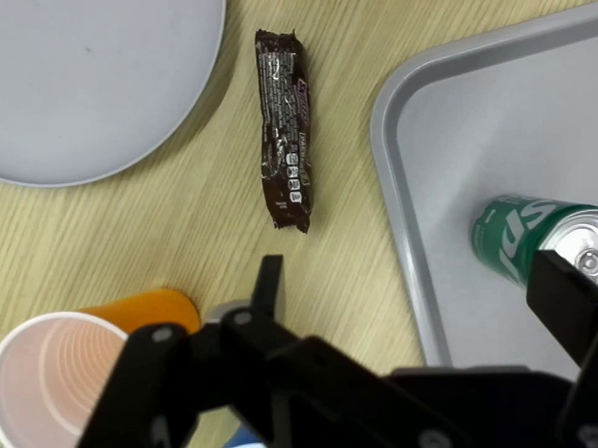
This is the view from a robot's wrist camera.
<question>How distant is the point at (431,283) from the round grey plate at pixel (63,88)?</question>
<answer>30.5 centimeters</answer>
<question>Now find how far the point at (66,130) is from the dark wrapped candy bar at pixel (286,133).</question>
<answer>16.6 centimeters</answer>
<question>Could you estimate how far the round grey plate at pixel (63,88) is from the camera?</question>
<answer>34.1 centimeters</answer>
<question>Where along the depth axis is the point at (192,308), counting from the camera?</question>
<answer>34.1 centimeters</answer>
<question>Depth to the dark wrapped candy bar at pixel (286,133), please.</question>
<answer>30.3 centimeters</answer>
